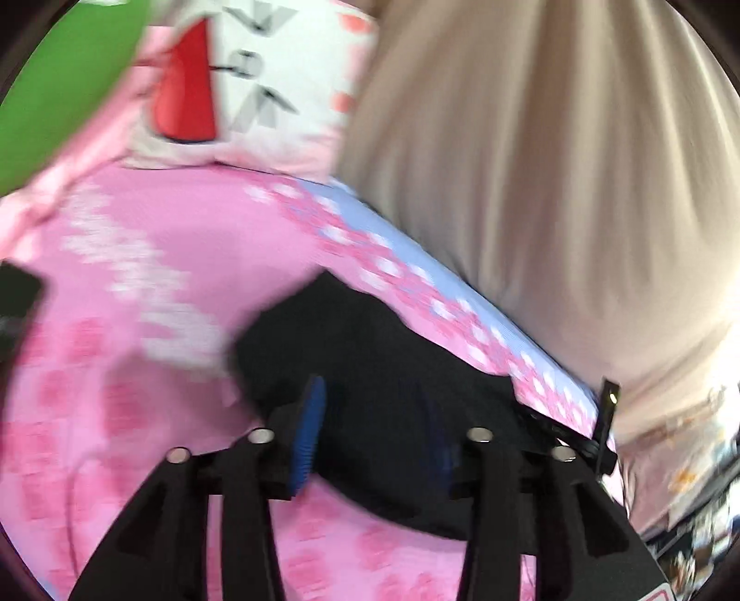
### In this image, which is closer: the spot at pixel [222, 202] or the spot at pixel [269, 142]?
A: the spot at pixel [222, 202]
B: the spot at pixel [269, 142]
A

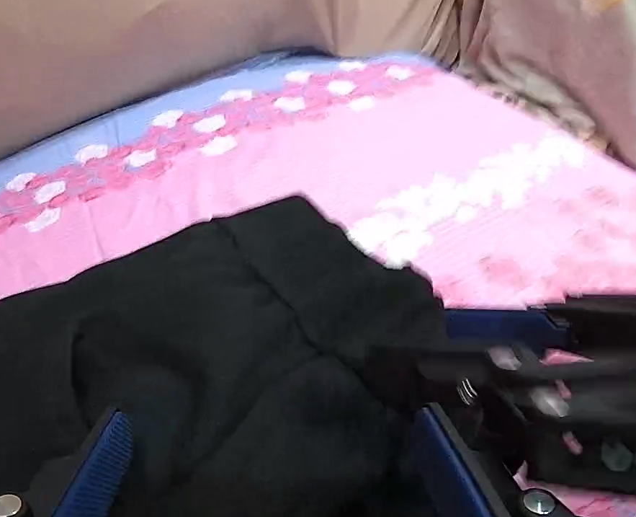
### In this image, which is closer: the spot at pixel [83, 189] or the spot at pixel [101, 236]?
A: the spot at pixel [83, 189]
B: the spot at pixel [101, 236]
B

